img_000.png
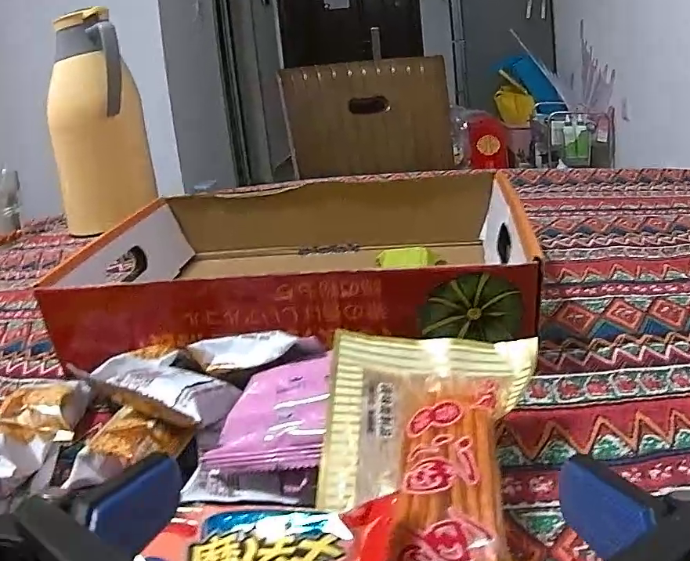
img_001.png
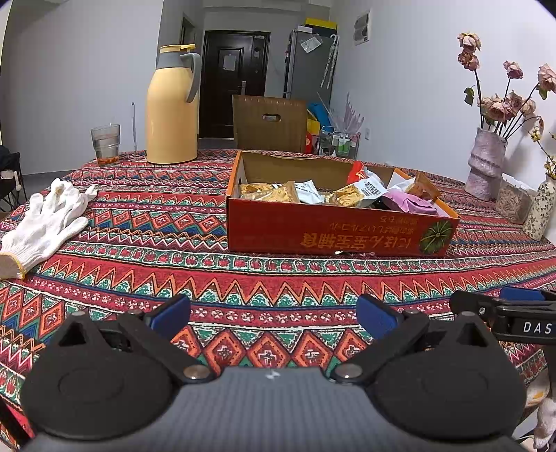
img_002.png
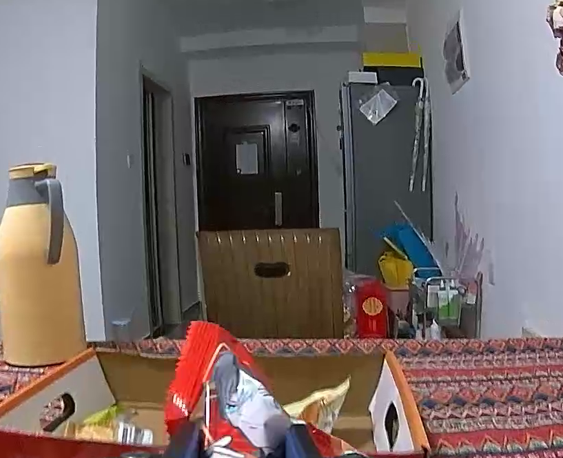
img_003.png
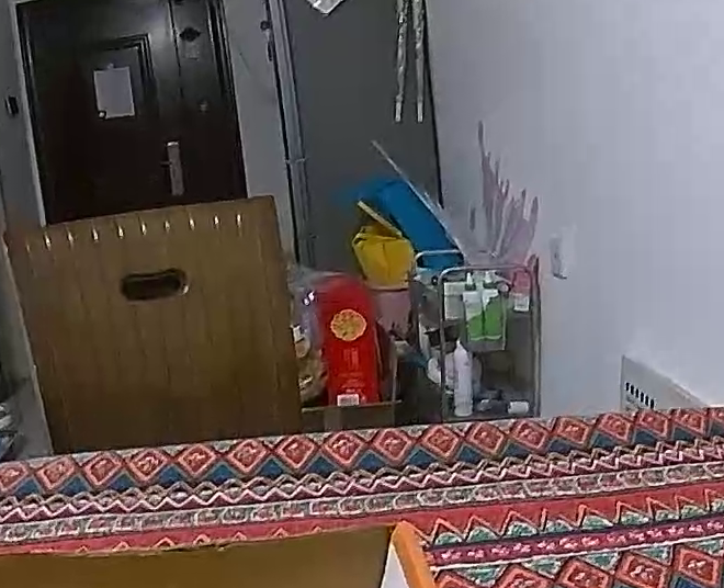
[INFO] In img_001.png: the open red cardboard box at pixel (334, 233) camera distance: 0.303 metres
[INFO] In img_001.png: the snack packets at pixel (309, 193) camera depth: 0.390 metres
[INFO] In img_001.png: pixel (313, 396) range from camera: 0.051 metres
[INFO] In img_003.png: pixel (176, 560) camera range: 0.310 metres
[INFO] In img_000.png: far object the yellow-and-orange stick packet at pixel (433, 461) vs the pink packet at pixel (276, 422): the pink packet
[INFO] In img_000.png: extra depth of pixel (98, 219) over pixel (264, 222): 0.188 metres
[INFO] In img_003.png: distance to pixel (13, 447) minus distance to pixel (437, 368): 0.784 metres
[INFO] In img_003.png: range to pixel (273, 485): 0.545 metres
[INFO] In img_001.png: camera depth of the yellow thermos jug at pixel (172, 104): 0.533 metres
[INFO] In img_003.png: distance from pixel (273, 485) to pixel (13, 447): 2.660 metres
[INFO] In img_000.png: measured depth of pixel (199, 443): 0.269 metres
